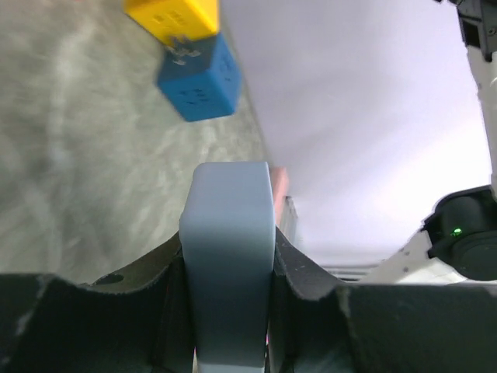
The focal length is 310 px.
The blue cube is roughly 0.08 m across.
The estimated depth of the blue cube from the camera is 0.28 m.
